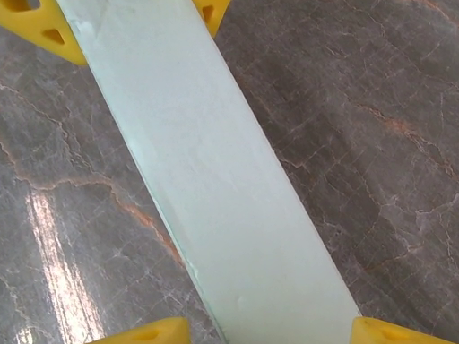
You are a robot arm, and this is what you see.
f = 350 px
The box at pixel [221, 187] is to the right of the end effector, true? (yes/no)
no
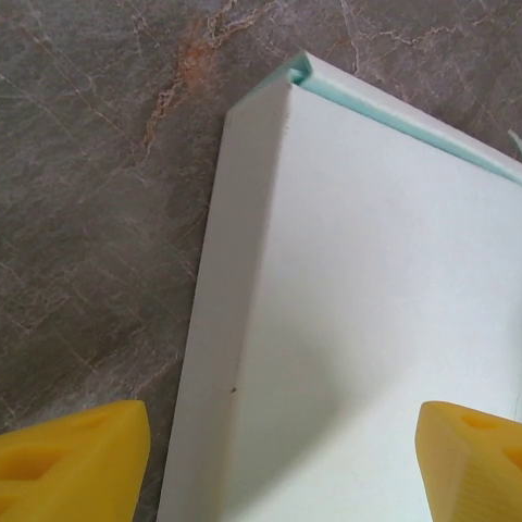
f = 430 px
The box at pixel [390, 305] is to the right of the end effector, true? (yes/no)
yes
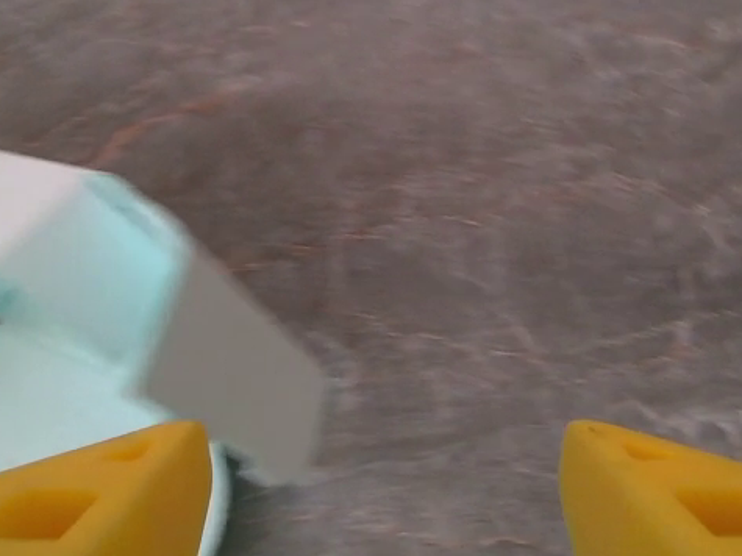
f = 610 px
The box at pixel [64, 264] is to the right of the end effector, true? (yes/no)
no
